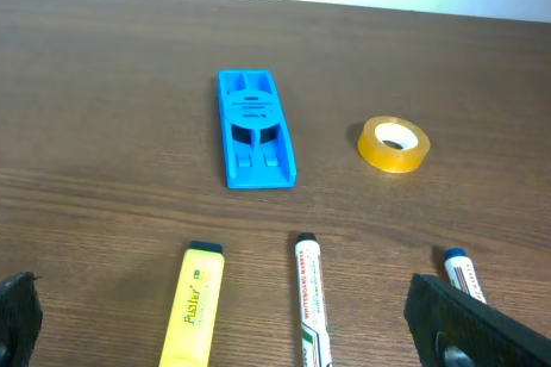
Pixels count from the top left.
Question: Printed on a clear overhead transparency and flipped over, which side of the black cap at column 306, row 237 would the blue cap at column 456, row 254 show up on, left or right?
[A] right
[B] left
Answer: B

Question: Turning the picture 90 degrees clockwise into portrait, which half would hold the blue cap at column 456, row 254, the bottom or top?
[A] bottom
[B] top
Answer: A

